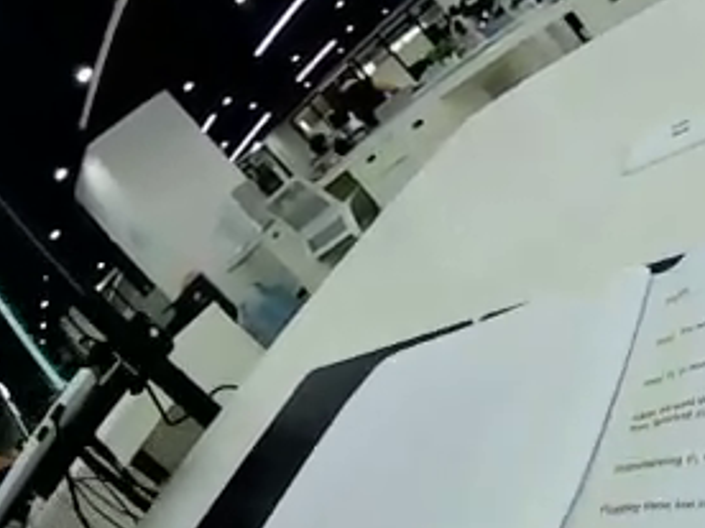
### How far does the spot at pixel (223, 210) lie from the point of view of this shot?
420.5 centimeters

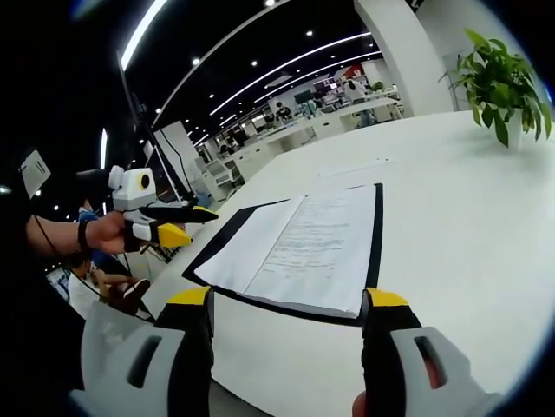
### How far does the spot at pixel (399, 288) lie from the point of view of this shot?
17.6 centimeters

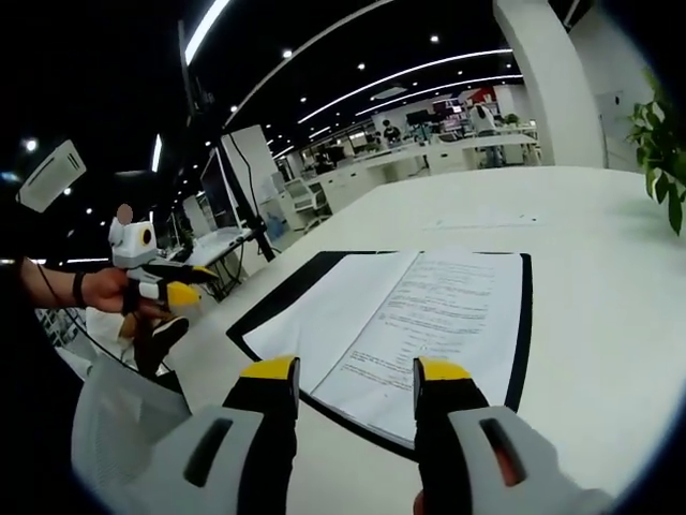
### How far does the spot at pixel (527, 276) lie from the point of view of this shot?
24.7 centimeters

